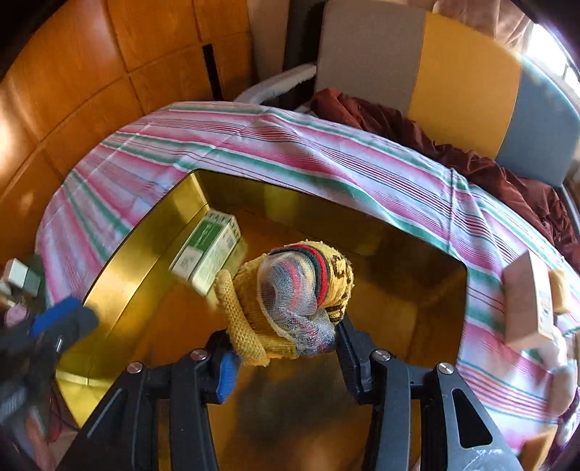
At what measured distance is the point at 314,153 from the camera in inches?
10.23

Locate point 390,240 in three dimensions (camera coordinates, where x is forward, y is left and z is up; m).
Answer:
(0.160, -0.078, 0.011)

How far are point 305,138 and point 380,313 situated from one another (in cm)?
25.9

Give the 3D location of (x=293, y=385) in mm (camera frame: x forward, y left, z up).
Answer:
(148, -3, -100)

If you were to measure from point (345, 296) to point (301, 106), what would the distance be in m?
0.872

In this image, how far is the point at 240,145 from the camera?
1.006ft

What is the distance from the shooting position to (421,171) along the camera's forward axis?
0.257 meters

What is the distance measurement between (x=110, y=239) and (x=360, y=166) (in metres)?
0.352

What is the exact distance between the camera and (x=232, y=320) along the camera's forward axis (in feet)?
0.270

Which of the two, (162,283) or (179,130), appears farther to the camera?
(179,130)

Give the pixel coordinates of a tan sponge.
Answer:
(560,291)

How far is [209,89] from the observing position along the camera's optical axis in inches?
31.17

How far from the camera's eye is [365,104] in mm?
374

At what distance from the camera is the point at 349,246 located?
0.192 metres

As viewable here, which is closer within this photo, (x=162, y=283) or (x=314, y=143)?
(x=162, y=283)

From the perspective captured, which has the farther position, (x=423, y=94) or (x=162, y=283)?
(x=423, y=94)

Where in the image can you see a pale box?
(525, 300)

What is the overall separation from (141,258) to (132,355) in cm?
9.8

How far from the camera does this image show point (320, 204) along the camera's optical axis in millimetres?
173
